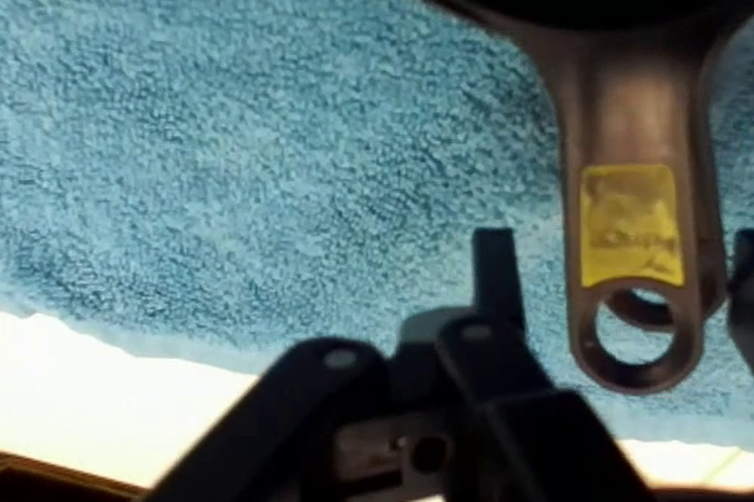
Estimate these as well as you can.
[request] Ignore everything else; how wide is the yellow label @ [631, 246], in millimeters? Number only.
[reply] 16
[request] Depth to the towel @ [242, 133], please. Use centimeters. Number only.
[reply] 20
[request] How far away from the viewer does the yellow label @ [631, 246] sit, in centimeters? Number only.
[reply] 15
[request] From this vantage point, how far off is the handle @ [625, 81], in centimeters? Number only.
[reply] 14
